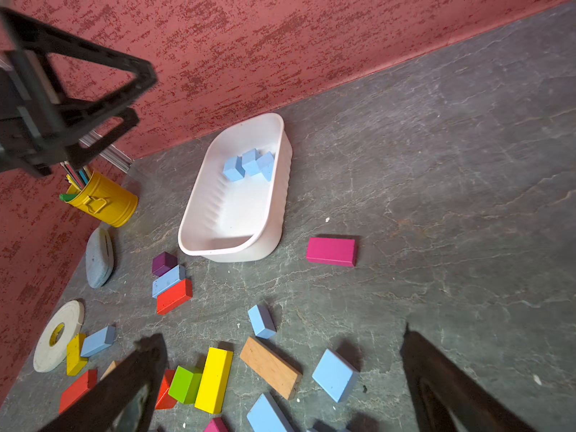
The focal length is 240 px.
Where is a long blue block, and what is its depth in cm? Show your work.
Location: (168, 280)
Edge pixels: (152, 290), (185, 269)
Apparent span = √((185 − 152)² + (290 − 269)²) = 39 px
True span ≈ 6.7 cm
Distance from the camera = focal length × true span ÷ apparent span = 240 × 6.7 ÷ 39 = 41.2 cm
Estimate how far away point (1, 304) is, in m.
0.554
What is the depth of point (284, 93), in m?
0.537
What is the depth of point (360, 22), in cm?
40.5
